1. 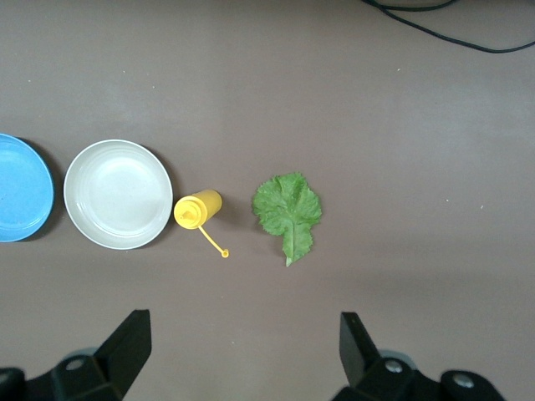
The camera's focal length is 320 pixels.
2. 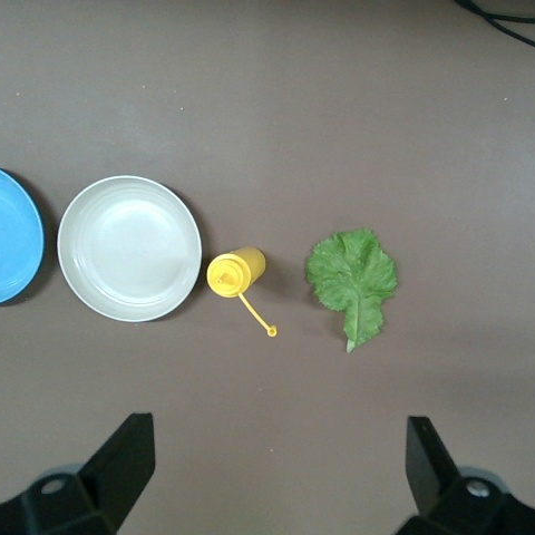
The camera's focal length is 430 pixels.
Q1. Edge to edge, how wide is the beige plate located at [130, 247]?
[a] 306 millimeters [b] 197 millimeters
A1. b

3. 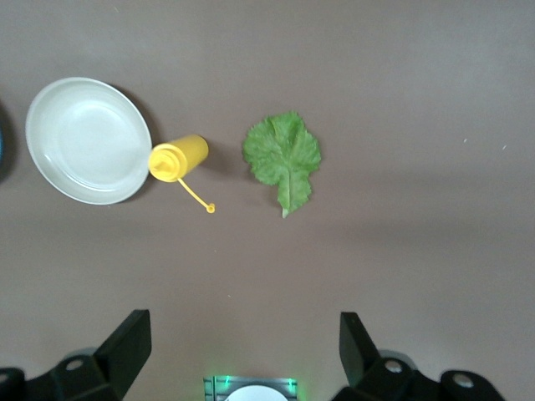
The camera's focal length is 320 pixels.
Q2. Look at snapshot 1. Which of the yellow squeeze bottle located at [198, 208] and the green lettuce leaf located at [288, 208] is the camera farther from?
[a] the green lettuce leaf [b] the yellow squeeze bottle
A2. a

